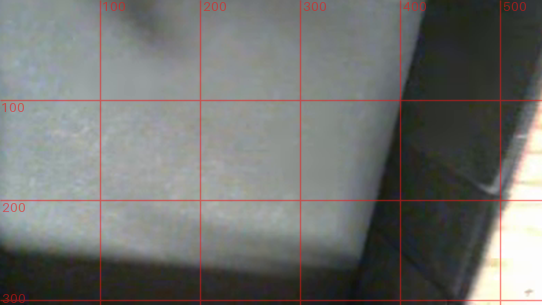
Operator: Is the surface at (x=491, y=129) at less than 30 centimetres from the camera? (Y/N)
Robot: Y
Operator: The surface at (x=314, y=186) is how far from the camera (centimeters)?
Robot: It's roughly 20.5 centimetres from the lens.
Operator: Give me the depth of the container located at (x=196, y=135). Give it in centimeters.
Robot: About 19.0 centimetres from the camera.
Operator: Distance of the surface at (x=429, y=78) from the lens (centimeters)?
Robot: I'd say 18.4 centimetres.
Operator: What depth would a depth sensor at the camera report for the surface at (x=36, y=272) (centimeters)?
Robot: It's roughly 19.3 centimetres from the lens.
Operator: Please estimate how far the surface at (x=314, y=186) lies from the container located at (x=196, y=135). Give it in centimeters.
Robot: About 5.8 centimetres, straight-line.
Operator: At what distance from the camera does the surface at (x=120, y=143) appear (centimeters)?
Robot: About 18.6 centimetres.
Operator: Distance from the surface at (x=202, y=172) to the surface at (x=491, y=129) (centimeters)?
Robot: roughly 11.3 centimetres
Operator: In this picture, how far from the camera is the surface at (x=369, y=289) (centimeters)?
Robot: Roughly 20.8 centimetres from the viewpoint.
